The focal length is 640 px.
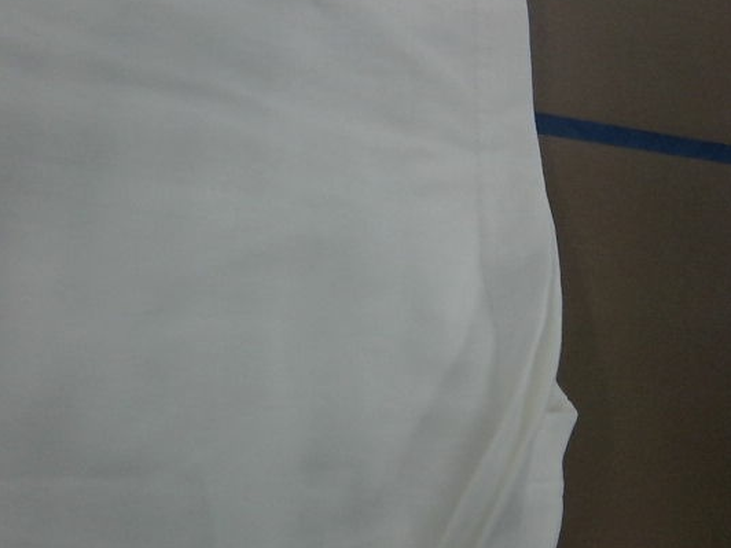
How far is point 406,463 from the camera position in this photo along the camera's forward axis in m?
0.186

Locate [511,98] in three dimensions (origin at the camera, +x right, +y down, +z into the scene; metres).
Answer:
(0.056, -0.068, 0.241)

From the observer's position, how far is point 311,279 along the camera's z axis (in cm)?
19.5

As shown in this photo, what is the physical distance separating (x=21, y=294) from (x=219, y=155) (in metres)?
0.067

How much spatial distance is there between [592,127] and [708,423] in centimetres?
12.2

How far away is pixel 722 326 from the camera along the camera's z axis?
239mm

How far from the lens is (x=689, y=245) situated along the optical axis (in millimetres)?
248

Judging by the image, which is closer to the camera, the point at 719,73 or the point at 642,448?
the point at 642,448

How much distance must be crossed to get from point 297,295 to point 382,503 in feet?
0.210

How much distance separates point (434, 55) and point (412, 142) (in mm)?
41

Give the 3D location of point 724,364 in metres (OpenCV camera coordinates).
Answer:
(0.135, 0.034, 0.234)

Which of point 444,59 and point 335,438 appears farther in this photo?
point 444,59

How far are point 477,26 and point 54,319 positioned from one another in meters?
0.184

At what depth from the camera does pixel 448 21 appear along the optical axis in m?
0.245

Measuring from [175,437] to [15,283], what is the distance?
0.058m

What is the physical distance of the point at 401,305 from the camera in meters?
0.201

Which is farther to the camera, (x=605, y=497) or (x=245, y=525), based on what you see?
(x=605, y=497)

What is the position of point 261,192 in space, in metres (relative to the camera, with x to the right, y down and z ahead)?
(-0.032, -0.025, 0.199)

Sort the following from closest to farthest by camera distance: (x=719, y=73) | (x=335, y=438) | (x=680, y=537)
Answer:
(x=335, y=438) < (x=680, y=537) < (x=719, y=73)

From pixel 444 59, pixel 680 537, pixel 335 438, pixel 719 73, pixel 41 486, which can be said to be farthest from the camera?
pixel 719 73

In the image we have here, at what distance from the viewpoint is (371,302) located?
0.198m

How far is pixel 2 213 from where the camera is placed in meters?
0.175

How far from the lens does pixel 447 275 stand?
0.684ft
